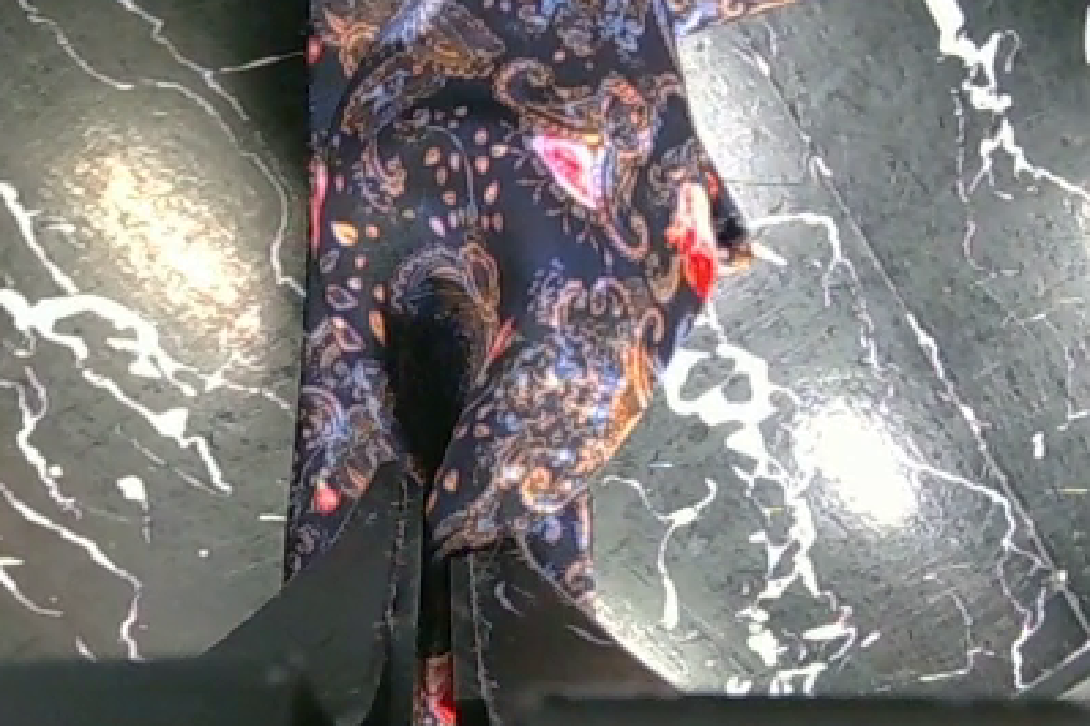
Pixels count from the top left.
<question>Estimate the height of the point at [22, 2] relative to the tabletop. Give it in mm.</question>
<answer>around 0 mm</answer>
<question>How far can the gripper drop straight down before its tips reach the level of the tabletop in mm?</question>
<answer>around 109 mm</answer>
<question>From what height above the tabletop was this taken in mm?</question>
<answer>around 233 mm</answer>
